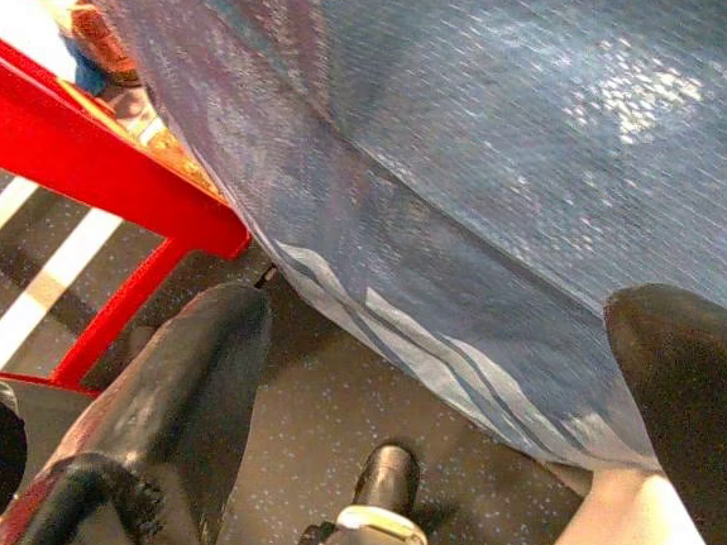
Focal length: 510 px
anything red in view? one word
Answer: Yes
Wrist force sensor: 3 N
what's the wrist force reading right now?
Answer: The wrist force sensor reads 3 N.
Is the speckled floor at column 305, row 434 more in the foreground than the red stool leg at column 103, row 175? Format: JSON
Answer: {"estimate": false}
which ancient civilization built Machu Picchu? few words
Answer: The Inca
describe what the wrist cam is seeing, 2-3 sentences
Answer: A large blue-grey cloth with white markings near its lower edge fills much of the view. A red frame stands on the left over a dark speckled floor, with bright strips of light beside it. Dark gripper fingers reach in from the sides and bottom, and a bit of bare skin shows at the lower right.
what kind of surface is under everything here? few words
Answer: Dark grey speckled floor
